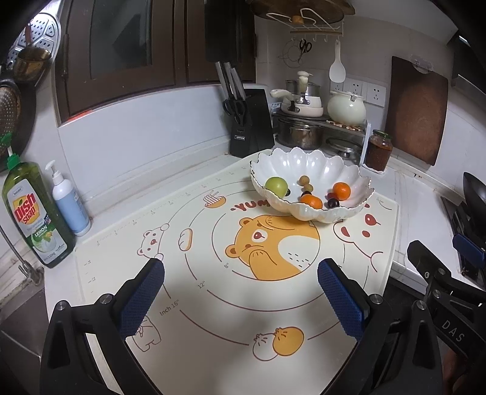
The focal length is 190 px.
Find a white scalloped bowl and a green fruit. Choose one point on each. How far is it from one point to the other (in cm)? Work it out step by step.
White scalloped bowl: pixel (324, 172), depth ≈ 47.7 cm
Green fruit: pixel (275, 184), depth ≈ 37.8 cm
Offset in the image plane ≈ 16.9 cm
Depth offset = 47.7 − 37.8 = 9.9 cm
Total distance = √(offset in the image plane² + depth offset²) = √(16.9² + 9.9²) = 19.6 cm
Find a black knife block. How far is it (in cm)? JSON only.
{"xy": [252, 137], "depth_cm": 57.8}
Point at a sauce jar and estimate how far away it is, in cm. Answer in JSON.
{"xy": [380, 145], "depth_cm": 50.4}
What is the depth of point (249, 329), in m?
0.198
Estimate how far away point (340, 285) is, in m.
0.078
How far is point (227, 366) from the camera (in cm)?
15.7
